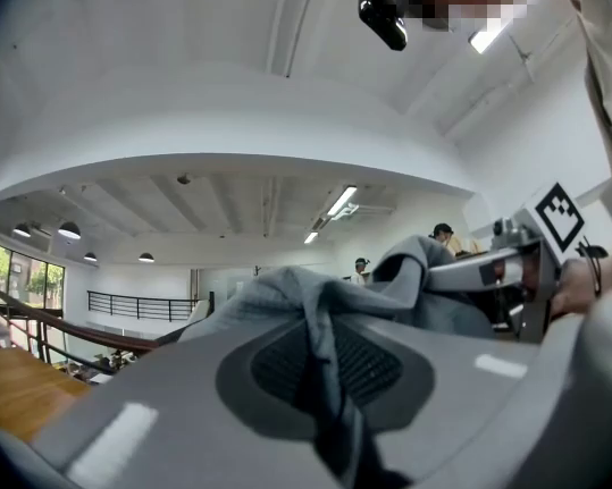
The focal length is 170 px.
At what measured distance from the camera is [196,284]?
6775 mm

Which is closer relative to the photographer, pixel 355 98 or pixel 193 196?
pixel 355 98

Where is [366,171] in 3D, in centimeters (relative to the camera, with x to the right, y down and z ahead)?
(56.2, -67.7, 145.0)

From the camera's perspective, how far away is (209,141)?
3.548 feet

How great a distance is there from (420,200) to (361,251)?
272.1 cm

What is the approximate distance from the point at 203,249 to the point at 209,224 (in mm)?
1197

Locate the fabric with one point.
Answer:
(325, 363)

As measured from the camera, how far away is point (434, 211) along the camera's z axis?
3136 millimetres

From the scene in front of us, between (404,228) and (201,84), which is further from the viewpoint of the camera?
(404,228)

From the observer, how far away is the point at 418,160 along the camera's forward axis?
1.65m

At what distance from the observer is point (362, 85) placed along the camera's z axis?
5.527 ft

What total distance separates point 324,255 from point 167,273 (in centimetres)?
673.6

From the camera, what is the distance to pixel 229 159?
3.764ft

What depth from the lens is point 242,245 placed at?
278.51 inches

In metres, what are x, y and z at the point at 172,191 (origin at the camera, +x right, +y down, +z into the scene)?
(-3.630, -1.347, 3.847)

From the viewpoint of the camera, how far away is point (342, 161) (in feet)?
4.32

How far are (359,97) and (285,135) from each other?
4.619 ft

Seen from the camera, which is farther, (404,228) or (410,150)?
(404,228)
